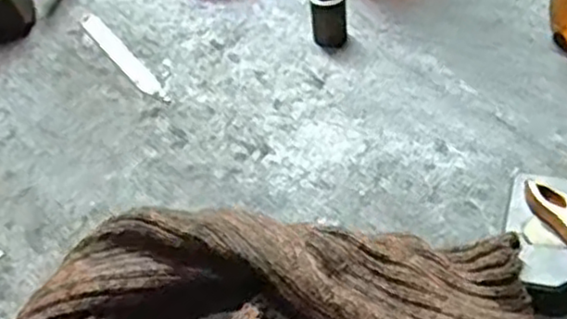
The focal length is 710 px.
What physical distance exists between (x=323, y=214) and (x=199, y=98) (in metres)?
0.13

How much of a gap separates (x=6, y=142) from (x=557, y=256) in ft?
1.13

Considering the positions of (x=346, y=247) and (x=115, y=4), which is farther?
(x=115, y=4)

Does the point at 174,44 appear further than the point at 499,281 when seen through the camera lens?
Yes

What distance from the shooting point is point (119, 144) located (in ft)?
1.50

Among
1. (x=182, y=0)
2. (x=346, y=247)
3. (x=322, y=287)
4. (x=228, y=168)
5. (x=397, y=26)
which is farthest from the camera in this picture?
(x=182, y=0)

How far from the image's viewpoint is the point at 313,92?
0.45 metres

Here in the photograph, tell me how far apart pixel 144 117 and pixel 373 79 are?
5.80 inches

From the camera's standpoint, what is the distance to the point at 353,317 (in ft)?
0.97

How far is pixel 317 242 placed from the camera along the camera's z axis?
33.7 cm

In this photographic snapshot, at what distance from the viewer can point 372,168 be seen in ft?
1.31

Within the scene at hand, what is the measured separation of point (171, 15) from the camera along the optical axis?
53.1 cm

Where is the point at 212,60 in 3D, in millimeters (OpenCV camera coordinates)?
(-46, -66, 488)

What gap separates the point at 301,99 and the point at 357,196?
8.8 cm

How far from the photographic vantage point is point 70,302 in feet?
1.07

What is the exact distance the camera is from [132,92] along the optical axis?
1.584ft

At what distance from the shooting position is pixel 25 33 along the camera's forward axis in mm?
555

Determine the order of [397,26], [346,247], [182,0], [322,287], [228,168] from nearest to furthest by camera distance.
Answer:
[322,287] → [346,247] → [228,168] → [397,26] → [182,0]

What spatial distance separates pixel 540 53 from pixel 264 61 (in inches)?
7.18

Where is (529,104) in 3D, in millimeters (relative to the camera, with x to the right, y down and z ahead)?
(149, -33, 415)

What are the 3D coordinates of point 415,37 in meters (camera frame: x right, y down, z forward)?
(0.090, -0.083, 0.477)

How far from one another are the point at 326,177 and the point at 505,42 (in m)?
0.16
